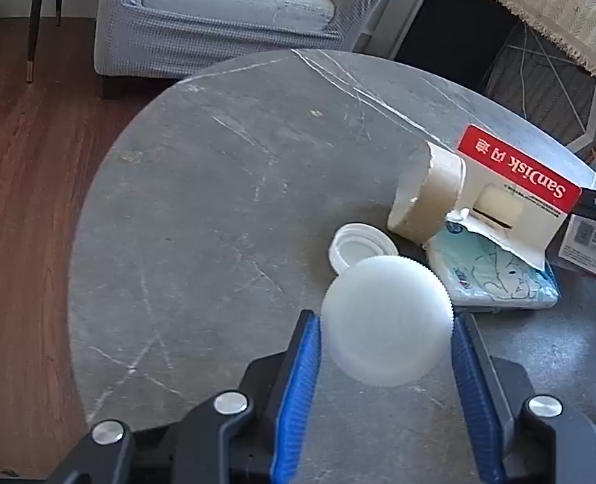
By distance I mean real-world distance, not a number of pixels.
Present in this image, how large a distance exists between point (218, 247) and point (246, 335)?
4.2cm

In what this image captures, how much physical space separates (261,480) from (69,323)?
10.5 centimetres

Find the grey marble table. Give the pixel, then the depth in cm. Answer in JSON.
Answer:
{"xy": [223, 201], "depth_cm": 19.9}

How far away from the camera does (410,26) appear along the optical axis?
54.11 inches

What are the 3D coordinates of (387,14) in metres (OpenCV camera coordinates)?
(0.326, -0.904, 1.495)

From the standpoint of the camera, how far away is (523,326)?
0.198m

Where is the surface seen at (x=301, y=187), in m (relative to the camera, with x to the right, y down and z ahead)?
(0.001, -0.028, 0.221)

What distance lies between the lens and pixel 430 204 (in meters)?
0.184

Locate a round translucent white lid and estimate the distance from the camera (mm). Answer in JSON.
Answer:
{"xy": [387, 322], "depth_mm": 115}

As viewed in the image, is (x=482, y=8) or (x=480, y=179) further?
(x=482, y=8)

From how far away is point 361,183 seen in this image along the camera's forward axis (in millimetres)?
238

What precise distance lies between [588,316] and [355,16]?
0.974m

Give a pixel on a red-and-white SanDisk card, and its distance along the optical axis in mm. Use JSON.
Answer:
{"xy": [518, 190], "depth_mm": 212}

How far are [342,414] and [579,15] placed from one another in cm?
112.1

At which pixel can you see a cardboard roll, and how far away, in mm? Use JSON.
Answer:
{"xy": [429, 201], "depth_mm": 184}

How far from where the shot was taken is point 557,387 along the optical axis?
6.90 inches

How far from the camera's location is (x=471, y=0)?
1299mm

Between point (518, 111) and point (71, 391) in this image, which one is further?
point (518, 111)

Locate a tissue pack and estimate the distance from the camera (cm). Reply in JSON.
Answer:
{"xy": [494, 270], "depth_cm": 19.4}

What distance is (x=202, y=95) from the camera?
0.817 ft

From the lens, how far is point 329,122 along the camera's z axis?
271mm

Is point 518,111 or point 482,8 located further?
point 518,111

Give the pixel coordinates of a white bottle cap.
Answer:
(363, 247)
